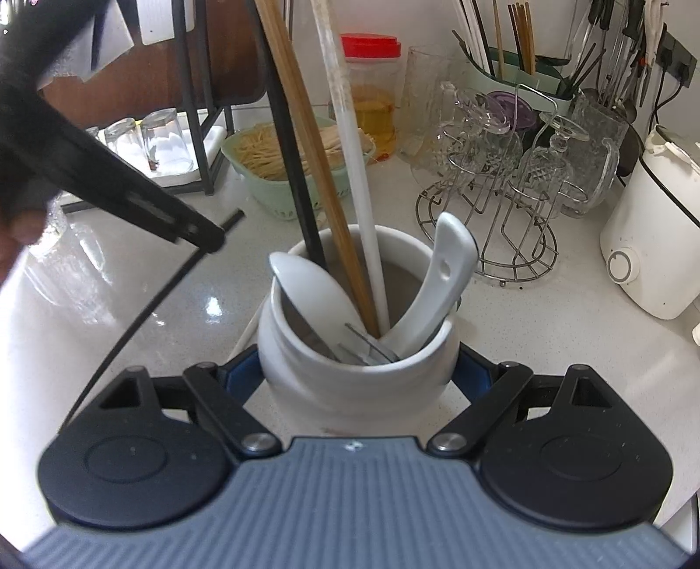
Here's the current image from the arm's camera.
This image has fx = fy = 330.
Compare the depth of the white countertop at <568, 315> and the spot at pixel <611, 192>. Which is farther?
the spot at pixel <611, 192>

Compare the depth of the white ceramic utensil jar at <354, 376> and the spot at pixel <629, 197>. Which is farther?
the spot at pixel <629, 197>

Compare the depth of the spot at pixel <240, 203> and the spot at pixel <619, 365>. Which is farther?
the spot at pixel <240, 203>

